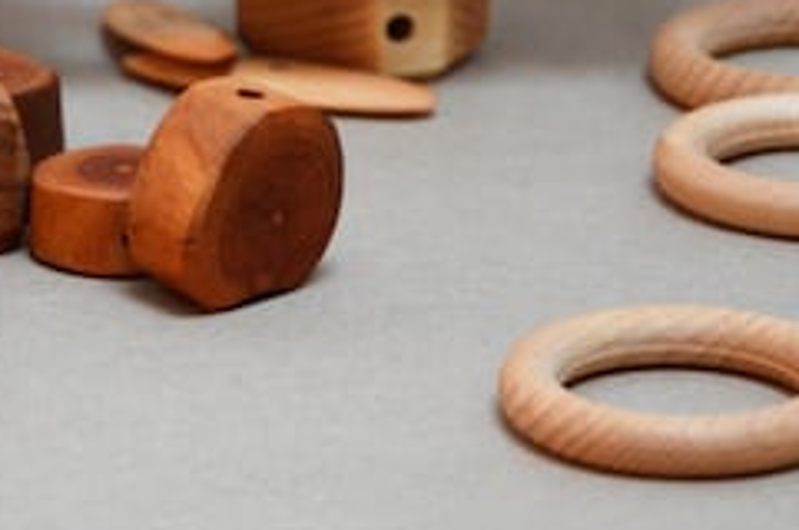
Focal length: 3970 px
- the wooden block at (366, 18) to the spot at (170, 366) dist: 164 mm
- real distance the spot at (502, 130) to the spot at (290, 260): 104 mm
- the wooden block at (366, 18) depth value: 883 mm
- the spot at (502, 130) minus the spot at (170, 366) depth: 120 mm
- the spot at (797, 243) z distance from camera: 792 mm
